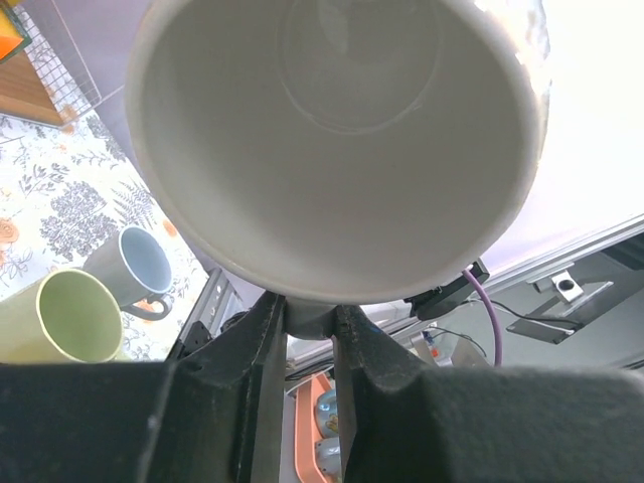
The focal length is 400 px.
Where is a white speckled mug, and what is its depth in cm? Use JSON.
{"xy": [343, 148], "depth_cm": 12.7}
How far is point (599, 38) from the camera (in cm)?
68.6
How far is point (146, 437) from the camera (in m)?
0.030
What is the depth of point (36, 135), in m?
0.511
